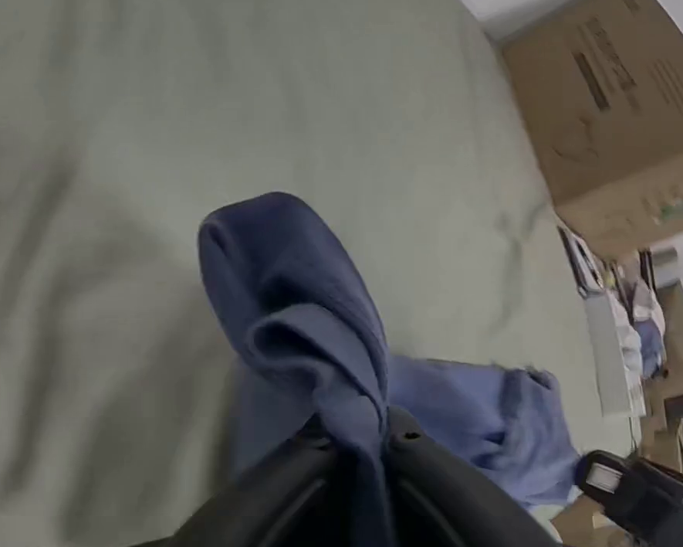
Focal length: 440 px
- farther one between pixel (11, 268) and pixel (613, 223): pixel (613, 223)
- farther one between pixel (500, 212) and pixel (644, 466): pixel (500, 212)
- farther one between pixel (556, 166) and pixel (316, 122): pixel (556, 166)
- lens-to-pixel (495, 15) distance: 1064 millimetres
